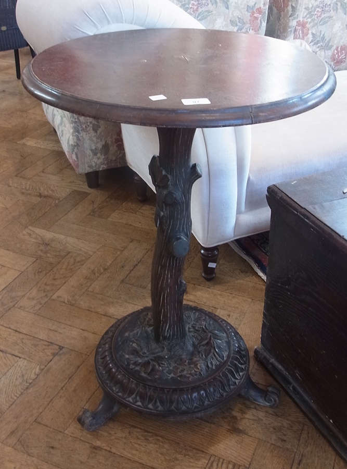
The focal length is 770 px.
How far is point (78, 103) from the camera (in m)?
1.324
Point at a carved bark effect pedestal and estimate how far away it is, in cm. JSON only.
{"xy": [172, 330], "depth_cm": 171.9}
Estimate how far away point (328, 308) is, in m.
1.548
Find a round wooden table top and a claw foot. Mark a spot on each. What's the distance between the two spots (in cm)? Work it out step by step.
Round wooden table top: at (180, 78), depth ≈ 141.7 cm
Claw foot: at (98, 414), depth ≈ 169.3 cm
Difference across the image ≈ 70.7 cm
Depth difference = 169.3 - 141.7 = 27.6 cm
Total distance = sqrt(difference across the image^2 + depth difference^2) = sqrt(70.7^2 + 27.6^2) = 75.9 cm
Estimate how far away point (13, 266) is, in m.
2.187
